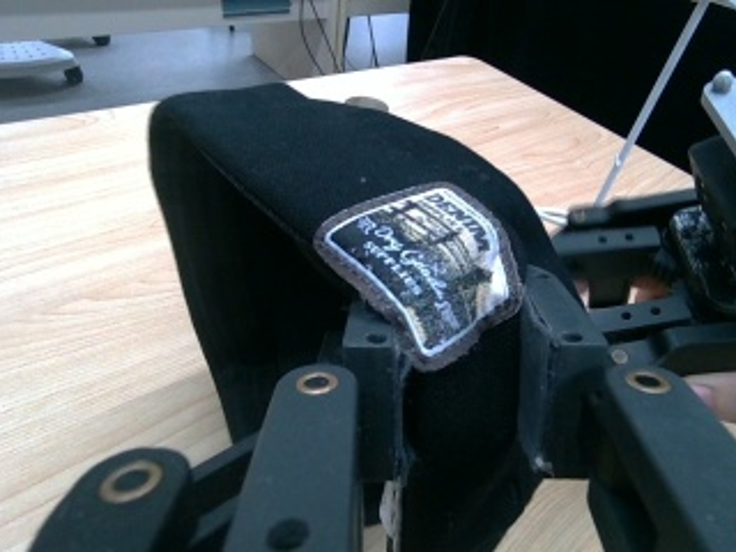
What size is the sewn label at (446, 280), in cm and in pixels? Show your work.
True span ≈ 3.3 cm
Opposite edges: (375, 198), (486, 327)
Span in the image = √((486 - 375)² + (327 - 198)²) = 170 px
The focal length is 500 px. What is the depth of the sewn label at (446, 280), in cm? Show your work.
Distance = focal length · true span / span in the image = 500 · 3.3 / 170 = 9.7 cm
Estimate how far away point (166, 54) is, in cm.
188.7
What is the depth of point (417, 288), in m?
0.09
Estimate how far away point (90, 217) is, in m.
0.35
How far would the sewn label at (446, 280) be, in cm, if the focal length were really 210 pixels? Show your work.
Distance = focal length · true span / span in the image = 210 · 3.3 / 170 = 4.1 cm
